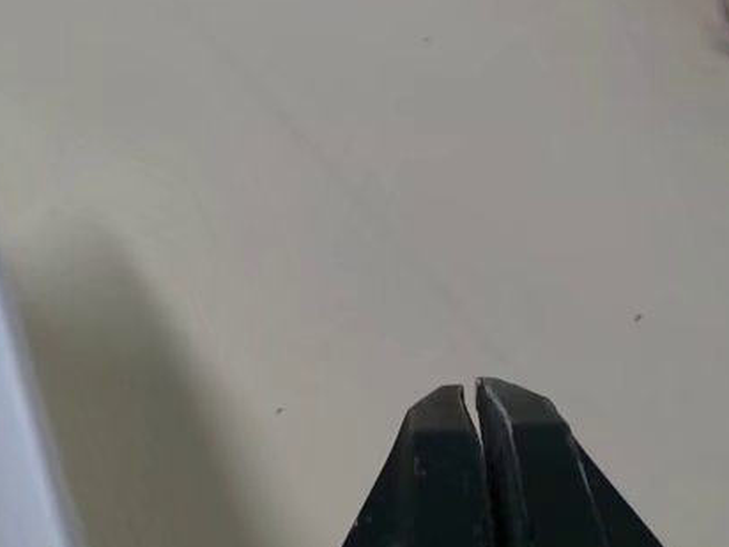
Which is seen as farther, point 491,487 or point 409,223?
point 409,223

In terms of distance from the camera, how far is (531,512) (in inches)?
2.52

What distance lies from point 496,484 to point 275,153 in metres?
0.240

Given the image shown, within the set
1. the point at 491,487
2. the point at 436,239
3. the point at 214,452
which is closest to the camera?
the point at 491,487

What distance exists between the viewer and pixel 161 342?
0.227 metres

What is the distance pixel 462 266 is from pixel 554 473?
196 mm

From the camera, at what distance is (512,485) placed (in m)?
0.068

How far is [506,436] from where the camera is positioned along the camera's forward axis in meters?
0.074

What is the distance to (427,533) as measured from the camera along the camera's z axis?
0.063 metres

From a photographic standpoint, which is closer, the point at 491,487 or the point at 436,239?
the point at 491,487

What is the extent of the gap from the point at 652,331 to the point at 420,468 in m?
0.205

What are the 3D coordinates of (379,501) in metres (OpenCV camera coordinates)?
(0.002, 0.024, 0.071)

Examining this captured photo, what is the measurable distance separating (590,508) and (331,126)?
263 millimetres

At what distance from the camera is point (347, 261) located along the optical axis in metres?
0.259

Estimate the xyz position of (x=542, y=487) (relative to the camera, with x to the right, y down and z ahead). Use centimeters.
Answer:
(1.8, 2.1, 6.7)

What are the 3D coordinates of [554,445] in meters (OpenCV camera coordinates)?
(0.020, 0.018, 0.072)

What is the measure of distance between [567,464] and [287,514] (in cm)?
13.6

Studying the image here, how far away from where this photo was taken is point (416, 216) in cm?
27.7

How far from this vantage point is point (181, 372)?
0.219 meters

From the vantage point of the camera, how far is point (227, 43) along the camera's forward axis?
1.133 feet

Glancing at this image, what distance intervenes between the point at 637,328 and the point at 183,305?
6.37 inches

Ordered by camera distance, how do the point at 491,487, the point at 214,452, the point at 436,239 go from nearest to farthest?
1. the point at 491,487
2. the point at 214,452
3. the point at 436,239
